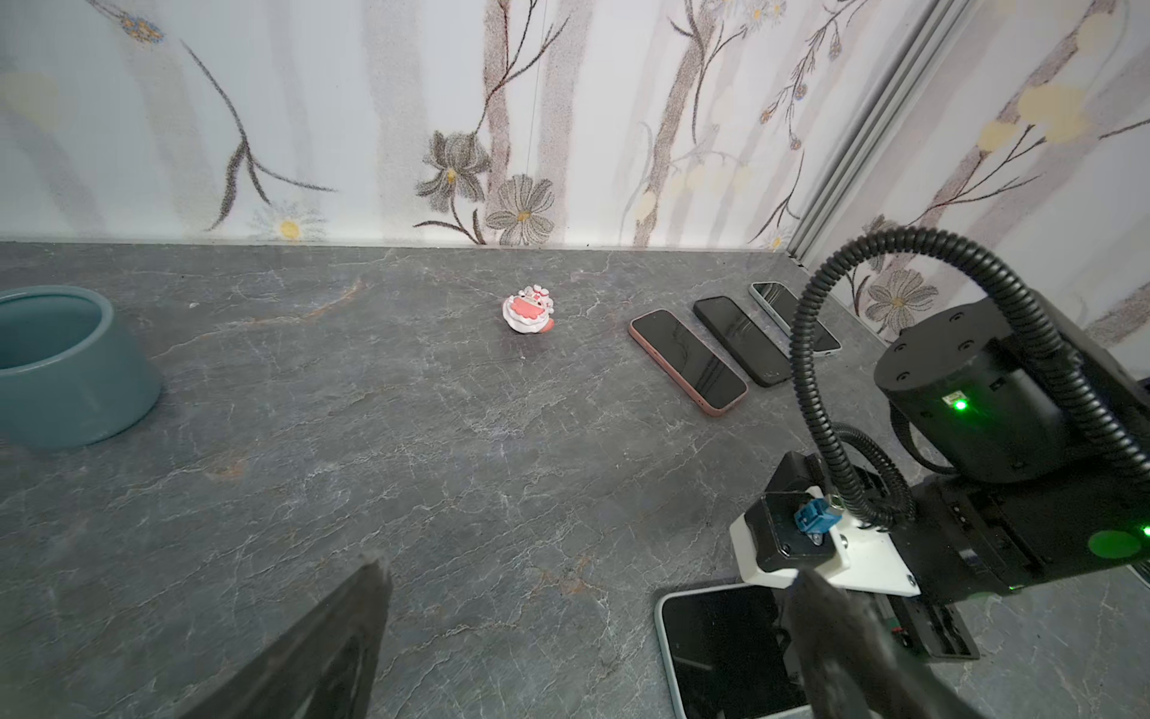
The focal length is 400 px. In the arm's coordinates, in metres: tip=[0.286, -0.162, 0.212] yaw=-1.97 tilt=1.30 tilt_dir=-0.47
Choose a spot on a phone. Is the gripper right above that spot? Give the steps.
Phone: at (722, 647)
Where the gripper would land: below the image
Gap right in the image ≈ 0.151 m
Gap up in the image ≈ 0.041 m
Image right, in the arm's axes = (cos(yaw), sin(yaw)) = (cos(-1.97), sin(-1.97)) = (-0.389, -0.921)
Image up, in the arm's axes = (-sin(yaw), cos(yaw)) = (0.921, -0.389)
Move = gap right × image right + gap up × image up = 0.151 × (-0.389, -0.921) + 0.041 × (0.921, -0.389) = (-0.021, -0.155) m
Target = tip + move = (0.286, -0.162) + (-0.021, -0.155) = (0.265, -0.317) m
Distance to move = √((-0.021)² + (-0.155)²) = 0.156 m
Lined up (within 0.02 m)? 0.156 ≥ 0.02, so no
